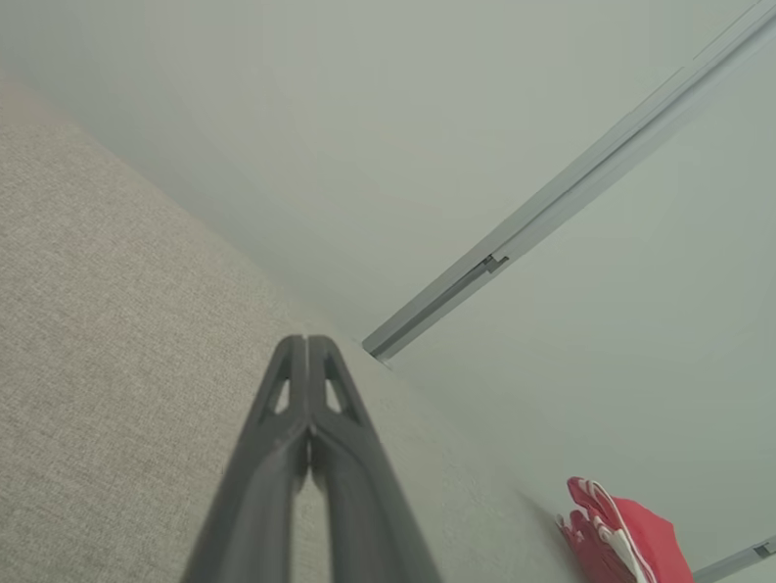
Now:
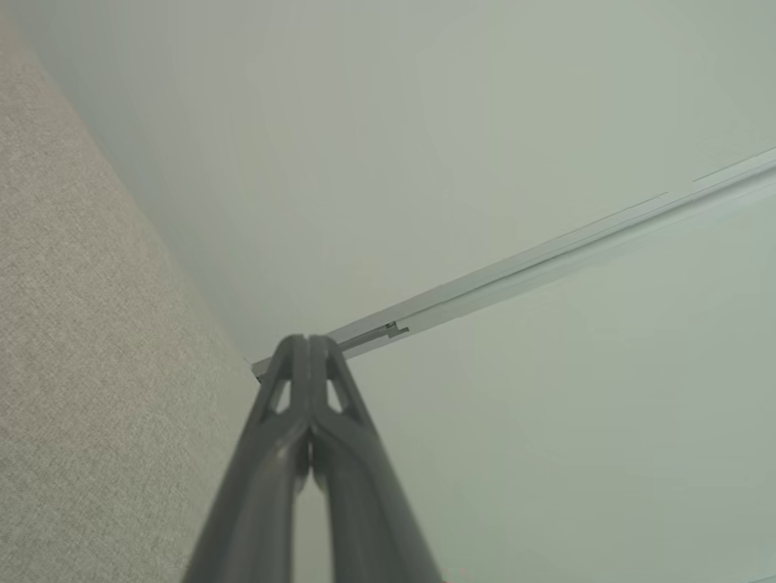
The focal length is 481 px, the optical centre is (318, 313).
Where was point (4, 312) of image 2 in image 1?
[112, 341]
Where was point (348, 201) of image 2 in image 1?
[401, 151]
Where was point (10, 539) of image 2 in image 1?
[172, 526]
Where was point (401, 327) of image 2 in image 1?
[500, 258]
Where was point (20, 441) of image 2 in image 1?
[157, 444]
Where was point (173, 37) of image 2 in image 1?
[188, 65]
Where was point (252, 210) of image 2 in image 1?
[313, 195]
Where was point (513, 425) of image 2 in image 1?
[658, 322]
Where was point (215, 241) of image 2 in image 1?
[289, 238]
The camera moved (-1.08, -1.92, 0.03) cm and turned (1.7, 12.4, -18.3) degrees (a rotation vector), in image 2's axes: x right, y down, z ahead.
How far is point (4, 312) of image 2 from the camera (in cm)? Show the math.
In image 1: (112, 341)
Lens distortion: small
With the camera's turn undone = (112, 341) rotated by (-1.7, -12.4, 18.3) degrees = (-25, 267)
Shift in y = 267 − 312 = -45 px
Pixels from centre = 267 − 313 = -46 px
Depth = (focal length × move down − pixels from centre × move ahead) ÷ shift = (481 × (-1.92) − (-46) × 0.03) ÷ (-45) = (-923.52 − (-1.38)) ÷ (-45) = -922.14 ÷ (-45) = 20.5 cm
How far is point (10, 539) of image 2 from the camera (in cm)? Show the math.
In image 1: (172, 526)
Lens distortion: too large to triangulate
Estimated depth ≈ 16.5 cm
